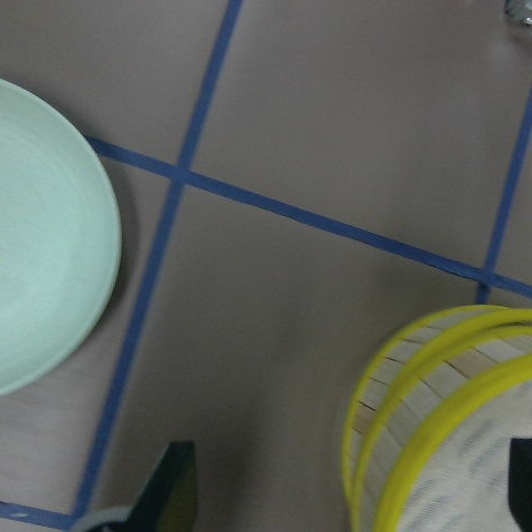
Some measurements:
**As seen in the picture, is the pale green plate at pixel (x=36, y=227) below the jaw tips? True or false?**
False

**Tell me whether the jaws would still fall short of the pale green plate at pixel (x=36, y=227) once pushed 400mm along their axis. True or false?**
False

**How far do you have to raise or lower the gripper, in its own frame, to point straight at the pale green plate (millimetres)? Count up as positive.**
65

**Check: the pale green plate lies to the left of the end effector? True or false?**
True

